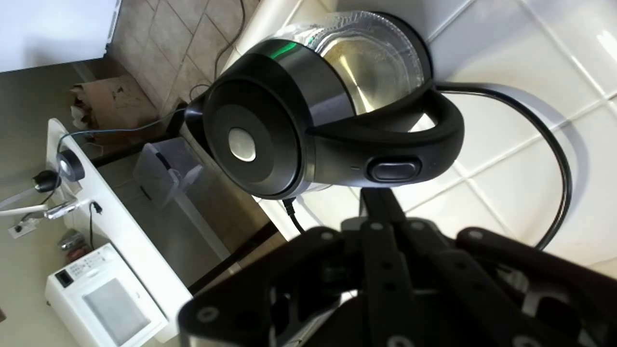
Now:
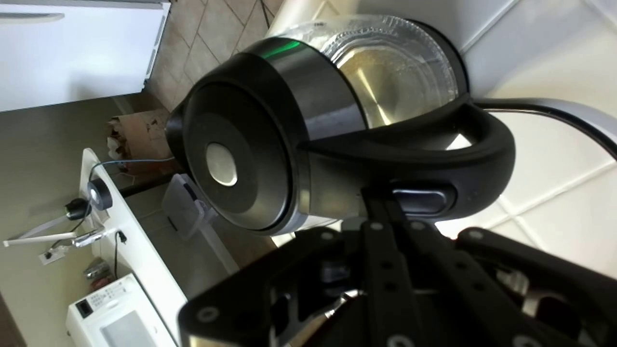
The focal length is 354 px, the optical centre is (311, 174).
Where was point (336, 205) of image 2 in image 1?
[334, 174]
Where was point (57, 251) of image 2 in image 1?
[28, 224]
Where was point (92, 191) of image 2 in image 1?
[62, 162]
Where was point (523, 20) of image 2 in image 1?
[476, 18]
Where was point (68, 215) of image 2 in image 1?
[37, 187]
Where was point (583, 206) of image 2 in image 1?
[517, 169]
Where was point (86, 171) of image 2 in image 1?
[53, 142]
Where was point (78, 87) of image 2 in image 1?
[35, 53]
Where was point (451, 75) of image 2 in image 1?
[418, 64]
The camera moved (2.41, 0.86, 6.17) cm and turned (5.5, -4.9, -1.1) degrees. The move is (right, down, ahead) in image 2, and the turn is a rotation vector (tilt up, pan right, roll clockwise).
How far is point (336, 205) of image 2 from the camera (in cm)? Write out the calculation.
Match in image 1: (334, 174)
Lens distortion: small
Corrected for the turn = (334, 174) rotated by (-5.5, 4.9, 1.1) degrees = (365, 209)
Parallax in x = 365 - 336 = 29 px
Pixels from centre = 365 - 311 = 54 px
Depth = (focal length · move right - pixels from centre · move ahead) / parallax = (354 · 2.41 - 54 · 6.17) / 29 = (853.14 - 333.18) / 29 = 519.96 / 29 = 17.9 cm
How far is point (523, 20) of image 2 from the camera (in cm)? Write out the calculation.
Match in image 1: (476, 18)
Lens distortion: small
Corrected for the turn = (476, 18) rotated by (-5.5, 4.9, 1.1) degrees = (510, 55)
Parallax in y = 55 - 20 = 35 px
Pixels from centre = 55 - 174 = -119 px
Depth = (focal length · move down - pixels from centre · move ahead) / parallax = (354 · 0.86 - (-119) · 6.17) / 35 = (304.44 - (-734.23)) / 35 = 1038.67 / 35 = 29.7 cm
